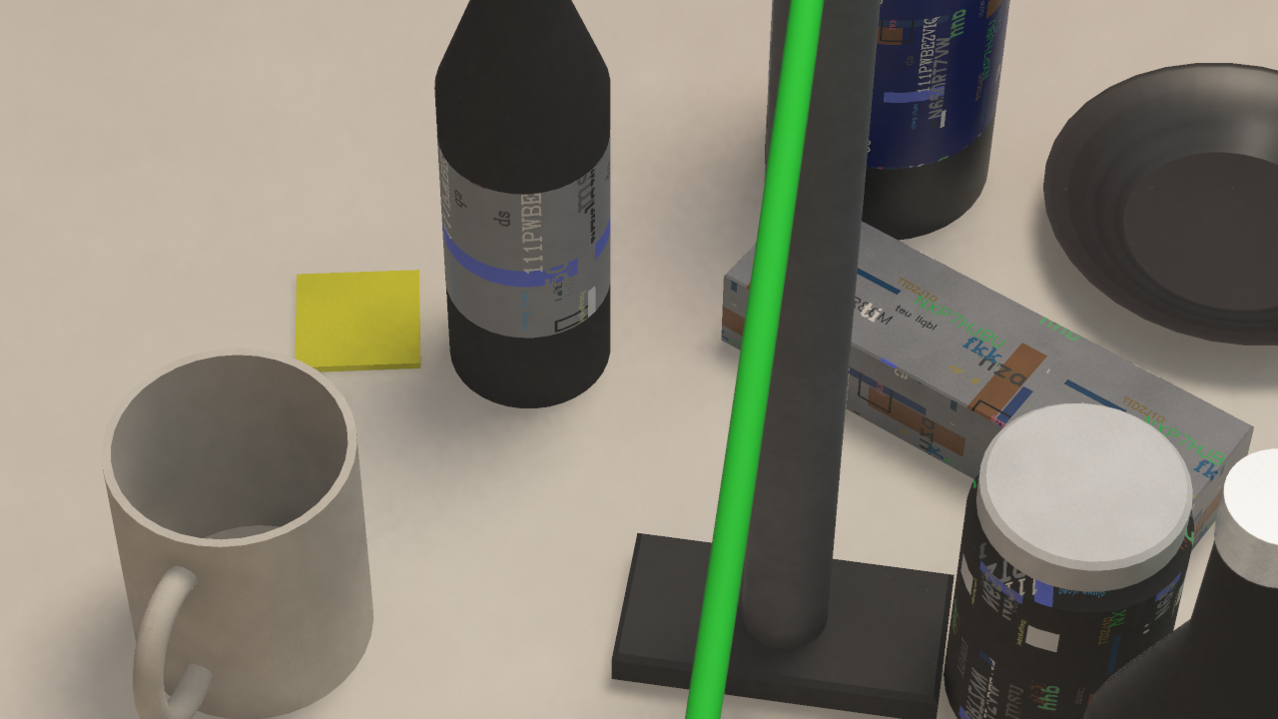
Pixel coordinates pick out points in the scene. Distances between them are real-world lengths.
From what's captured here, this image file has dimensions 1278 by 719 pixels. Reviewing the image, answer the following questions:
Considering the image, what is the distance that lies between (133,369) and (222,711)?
16.1 centimetres

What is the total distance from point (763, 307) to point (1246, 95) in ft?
1.774

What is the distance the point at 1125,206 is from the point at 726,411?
0.185 meters

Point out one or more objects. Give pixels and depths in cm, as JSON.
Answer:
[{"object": "jar", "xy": [1065, 561], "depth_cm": 101.5}]

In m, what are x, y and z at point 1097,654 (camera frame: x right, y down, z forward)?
(0.146, 0.094, 1.044)

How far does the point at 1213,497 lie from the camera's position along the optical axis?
1.150 m

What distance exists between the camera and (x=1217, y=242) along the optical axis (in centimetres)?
125.2

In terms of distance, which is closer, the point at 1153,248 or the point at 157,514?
the point at 157,514

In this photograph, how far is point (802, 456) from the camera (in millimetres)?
1035

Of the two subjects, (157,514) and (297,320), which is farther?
(297,320)

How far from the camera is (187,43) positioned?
132.5 centimetres

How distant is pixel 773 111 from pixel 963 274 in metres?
0.330

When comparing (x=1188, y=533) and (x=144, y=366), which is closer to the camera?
(x=1188, y=533)

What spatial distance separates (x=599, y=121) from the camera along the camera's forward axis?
1.110 m

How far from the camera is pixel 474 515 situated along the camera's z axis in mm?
1170

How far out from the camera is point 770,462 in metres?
1.042

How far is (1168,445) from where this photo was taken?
1044mm

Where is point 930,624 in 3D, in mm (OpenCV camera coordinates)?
(100, 91, 1122)
